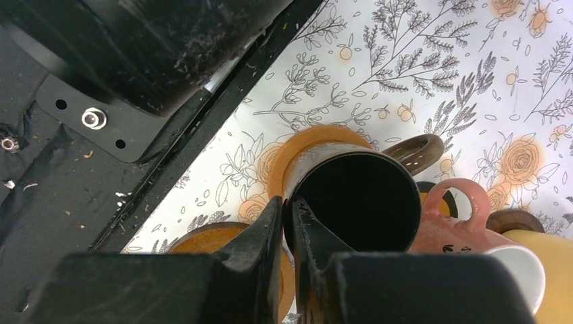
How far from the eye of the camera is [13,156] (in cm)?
18.4

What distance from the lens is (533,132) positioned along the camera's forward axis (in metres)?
0.26

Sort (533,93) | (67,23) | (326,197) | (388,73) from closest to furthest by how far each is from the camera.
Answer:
1. (67,23)
2. (326,197)
3. (388,73)
4. (533,93)

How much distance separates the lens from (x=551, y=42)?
24.3cm

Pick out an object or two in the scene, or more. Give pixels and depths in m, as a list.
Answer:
- yellow mug (559, 273): 0.209 m
- pink mug (459, 233): 0.184 m
- black mug (358, 202): 0.176 m
- dark brown coaster (511, 219): 0.268 m
- table (418, 61): 0.225 m
- orange coaster (307, 143): 0.219 m

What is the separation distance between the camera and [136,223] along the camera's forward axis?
0.21 m

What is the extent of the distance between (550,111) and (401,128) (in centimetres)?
14.6

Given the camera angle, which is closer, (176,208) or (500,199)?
(176,208)

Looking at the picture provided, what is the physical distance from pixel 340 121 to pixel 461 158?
0.385 ft

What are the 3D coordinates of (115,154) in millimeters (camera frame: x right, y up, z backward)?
(-116, 7, -194)

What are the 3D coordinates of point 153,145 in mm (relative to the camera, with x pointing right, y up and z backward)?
(-94, 14, -202)

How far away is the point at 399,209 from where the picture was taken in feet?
0.50

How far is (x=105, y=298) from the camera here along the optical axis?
31mm

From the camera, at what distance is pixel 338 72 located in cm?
21.5

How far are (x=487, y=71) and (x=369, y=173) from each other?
160 millimetres

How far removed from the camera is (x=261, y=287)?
0.06 metres

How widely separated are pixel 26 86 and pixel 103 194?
0.08m

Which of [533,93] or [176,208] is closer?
[176,208]
